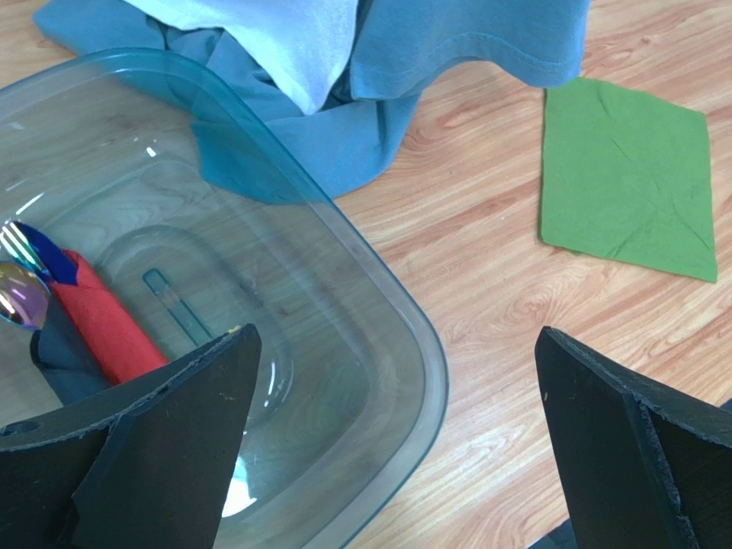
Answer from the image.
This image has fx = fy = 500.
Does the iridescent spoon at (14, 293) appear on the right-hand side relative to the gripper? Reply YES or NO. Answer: NO.
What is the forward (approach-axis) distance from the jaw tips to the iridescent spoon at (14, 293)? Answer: The iridescent spoon at (14, 293) is 0.128 m ahead.
